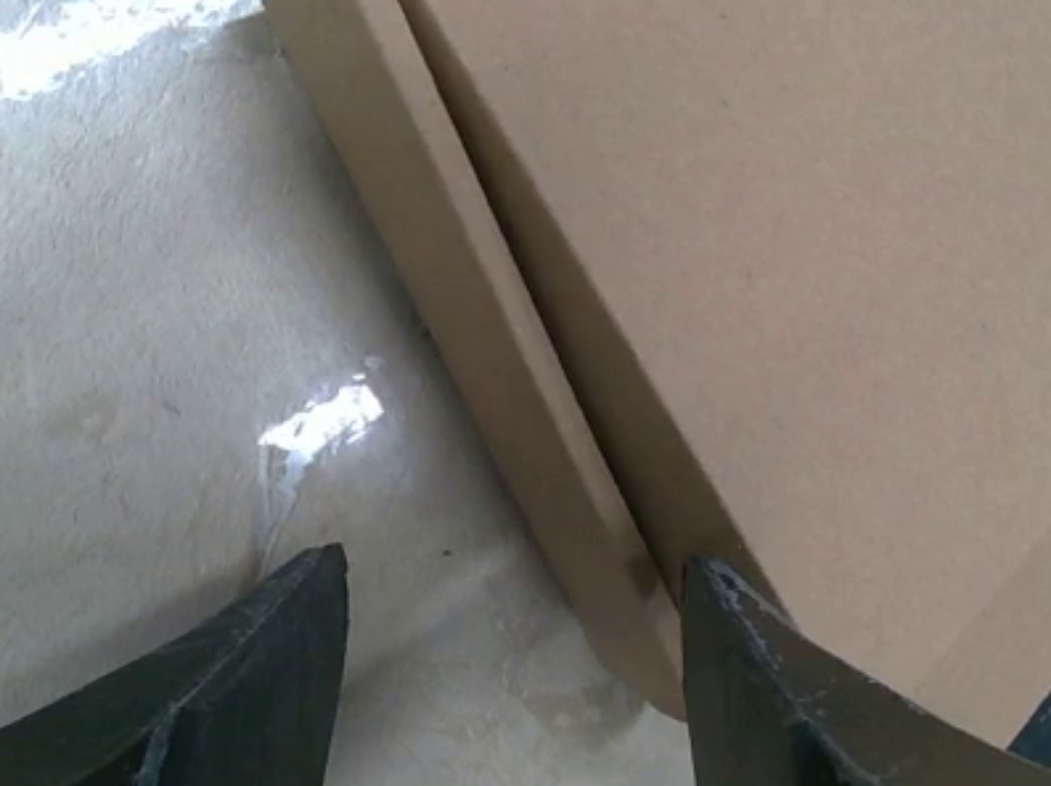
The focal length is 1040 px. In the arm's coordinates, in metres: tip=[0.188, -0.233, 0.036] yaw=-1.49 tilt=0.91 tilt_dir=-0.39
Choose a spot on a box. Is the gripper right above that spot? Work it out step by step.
Box: pixel (848, 205)
Going straight down, the gripper lands at: (424, 539)
Offset right in the image ≈ 0.050 m
Offset up in the image ≈ 0.054 m
Image right, in the arm's axes = (cos(yaw), sin(yaw)) = (cos(-1.49), sin(-1.49)) = (0.081, -0.997)
Image up, in the arm's axes = (-sin(yaw), cos(yaw)) = (0.997, 0.081)
Move = offset right × image right + offset up × image up = 0.050 × (0.081, -0.997) + 0.054 × (0.997, 0.081) = (0.058, -0.045) m
Goal = tip + move = (0.188, -0.233) + (0.058, -0.045) = (0.246, -0.278) m
Length of the move = √(0.058² + (-0.045)²) = 0.073 m
Lined up (within 0.02 m)? 0.073 ≥ 0.02, so no
